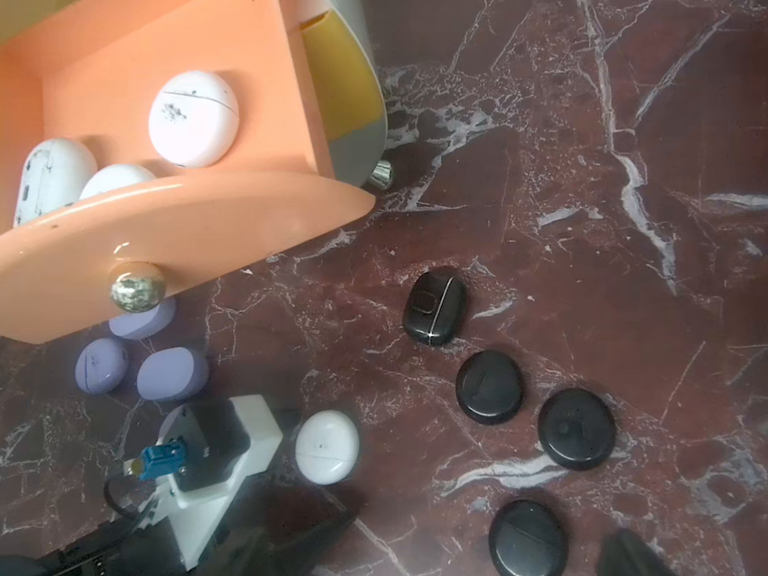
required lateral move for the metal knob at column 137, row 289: left
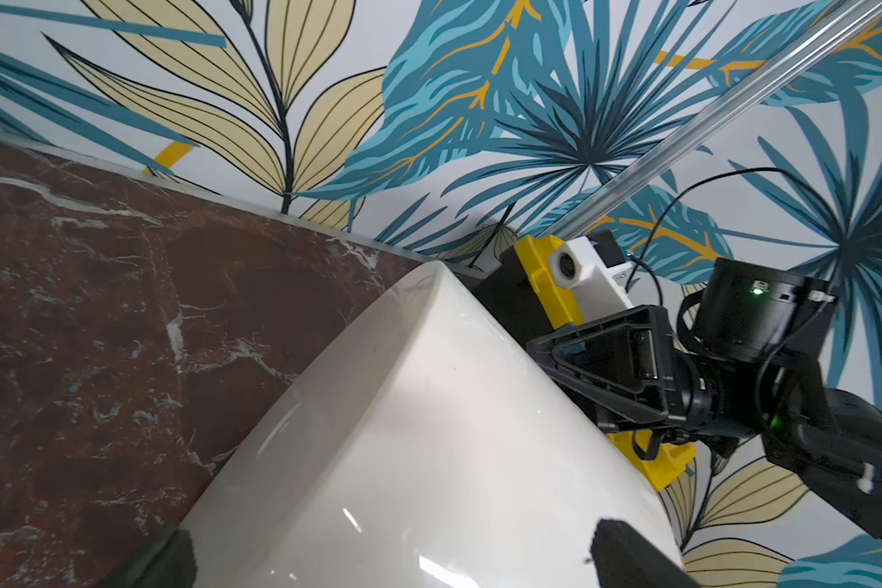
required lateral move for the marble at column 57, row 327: left
